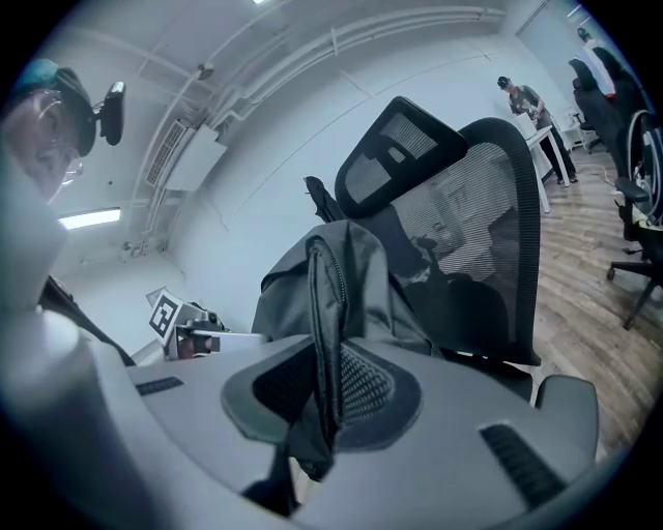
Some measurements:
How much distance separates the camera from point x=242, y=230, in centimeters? around 203.5 centimeters
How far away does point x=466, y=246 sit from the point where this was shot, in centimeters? around 28.4 centimeters
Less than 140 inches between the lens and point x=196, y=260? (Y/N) Y
